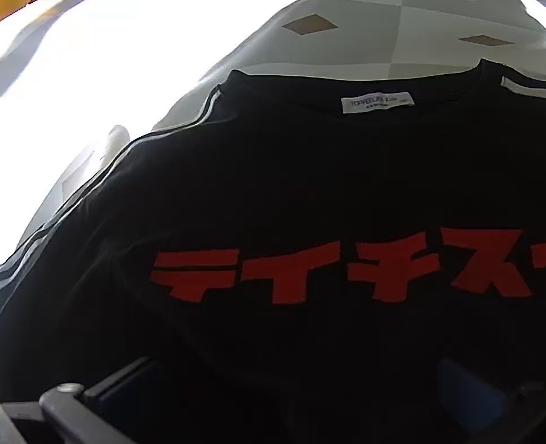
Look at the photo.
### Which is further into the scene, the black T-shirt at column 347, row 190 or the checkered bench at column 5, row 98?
checkered bench

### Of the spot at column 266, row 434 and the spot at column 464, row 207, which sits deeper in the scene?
spot at column 464, row 207

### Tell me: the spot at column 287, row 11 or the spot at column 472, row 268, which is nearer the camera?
spot at column 472, row 268

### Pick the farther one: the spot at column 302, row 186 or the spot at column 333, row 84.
spot at column 333, row 84

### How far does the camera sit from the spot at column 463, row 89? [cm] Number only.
23.7

